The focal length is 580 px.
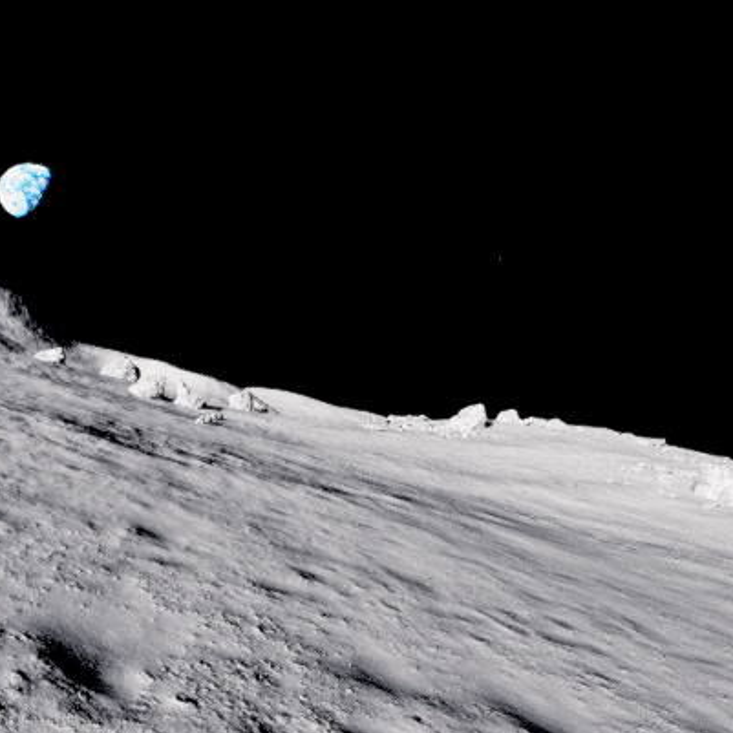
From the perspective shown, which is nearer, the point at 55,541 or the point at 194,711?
the point at 194,711

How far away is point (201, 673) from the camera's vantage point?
4.46 metres

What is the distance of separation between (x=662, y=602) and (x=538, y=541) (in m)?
4.63

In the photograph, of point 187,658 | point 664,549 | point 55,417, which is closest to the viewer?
point 187,658

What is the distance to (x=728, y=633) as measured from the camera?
1092 cm

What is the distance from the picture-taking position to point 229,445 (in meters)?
24.9

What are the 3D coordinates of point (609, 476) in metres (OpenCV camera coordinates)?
(17.08, 8.05, 40.78)

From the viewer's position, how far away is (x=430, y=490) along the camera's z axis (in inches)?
992

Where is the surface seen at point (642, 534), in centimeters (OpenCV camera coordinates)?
(1192, 746, 2481)

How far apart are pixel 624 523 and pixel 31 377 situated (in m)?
38.0

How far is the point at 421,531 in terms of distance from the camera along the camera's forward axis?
46.0ft

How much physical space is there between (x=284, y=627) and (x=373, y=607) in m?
1.76

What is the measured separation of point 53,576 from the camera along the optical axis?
563 cm

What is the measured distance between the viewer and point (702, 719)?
632 centimetres

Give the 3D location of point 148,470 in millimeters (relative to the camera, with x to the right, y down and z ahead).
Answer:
(-4950, 2466, 13025)

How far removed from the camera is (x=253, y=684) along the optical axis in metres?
4.49

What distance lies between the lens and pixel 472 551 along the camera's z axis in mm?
13017

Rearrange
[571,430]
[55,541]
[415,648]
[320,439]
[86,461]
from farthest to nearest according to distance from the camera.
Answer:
[571,430], [320,439], [86,461], [55,541], [415,648]

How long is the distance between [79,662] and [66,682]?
31 cm

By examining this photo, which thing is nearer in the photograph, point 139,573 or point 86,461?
point 139,573

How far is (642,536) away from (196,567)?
2256 centimetres

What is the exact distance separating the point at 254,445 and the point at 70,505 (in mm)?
20332

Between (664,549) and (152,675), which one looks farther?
(664,549)
